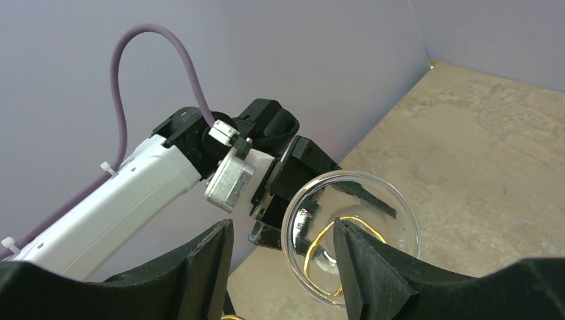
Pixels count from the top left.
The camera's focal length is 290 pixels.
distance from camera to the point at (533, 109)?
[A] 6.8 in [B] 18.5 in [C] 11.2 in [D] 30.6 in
B
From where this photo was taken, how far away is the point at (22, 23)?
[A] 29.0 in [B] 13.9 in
B
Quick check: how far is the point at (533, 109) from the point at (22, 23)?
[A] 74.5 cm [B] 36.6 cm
A
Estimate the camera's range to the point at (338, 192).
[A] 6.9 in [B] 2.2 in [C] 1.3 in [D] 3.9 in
A
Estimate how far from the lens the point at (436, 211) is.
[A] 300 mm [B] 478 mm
B
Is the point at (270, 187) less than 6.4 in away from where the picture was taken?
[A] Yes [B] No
B
